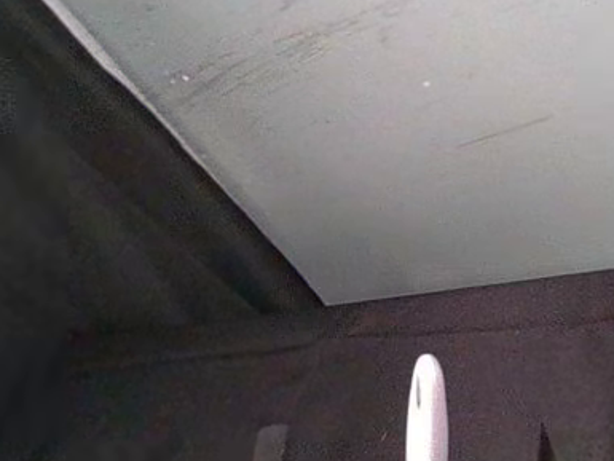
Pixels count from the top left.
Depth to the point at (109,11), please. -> ~84.7 cm.
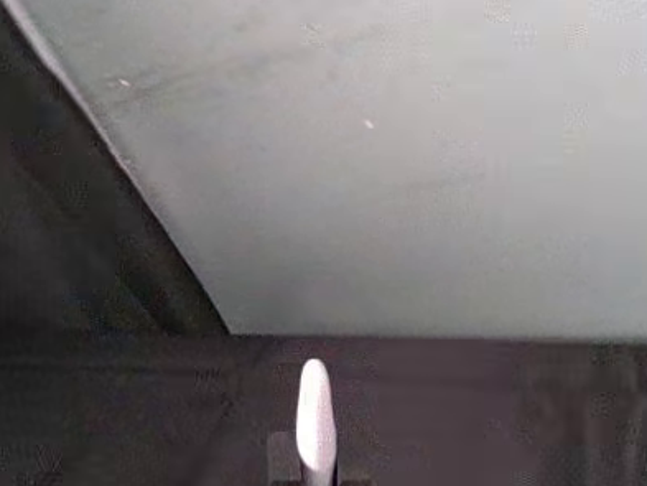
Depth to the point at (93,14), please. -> ~79.3 cm.
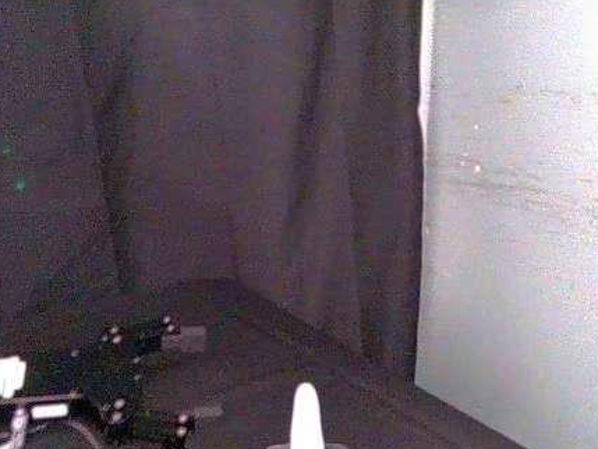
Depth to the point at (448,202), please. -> ~87.3 cm.
